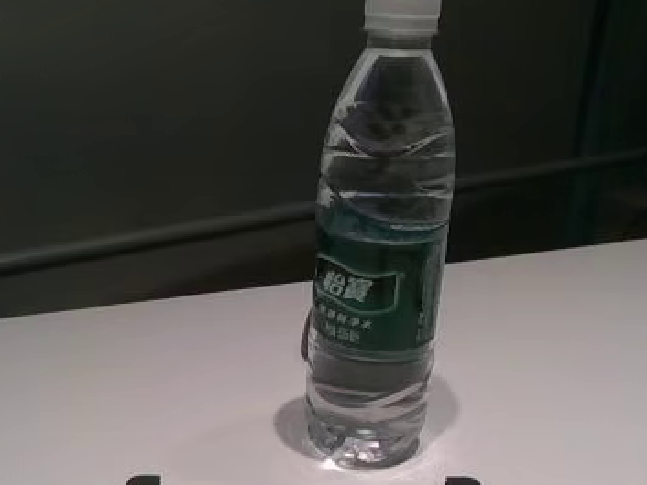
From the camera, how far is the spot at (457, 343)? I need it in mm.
approximately 501 millimetres
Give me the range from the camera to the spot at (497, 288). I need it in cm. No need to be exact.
approximately 60 centimetres
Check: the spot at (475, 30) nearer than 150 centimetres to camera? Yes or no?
yes
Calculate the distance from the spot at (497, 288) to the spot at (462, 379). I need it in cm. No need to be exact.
approximately 17 centimetres
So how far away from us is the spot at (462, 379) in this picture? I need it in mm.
approximately 453 millimetres
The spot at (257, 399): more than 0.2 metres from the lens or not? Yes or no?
yes
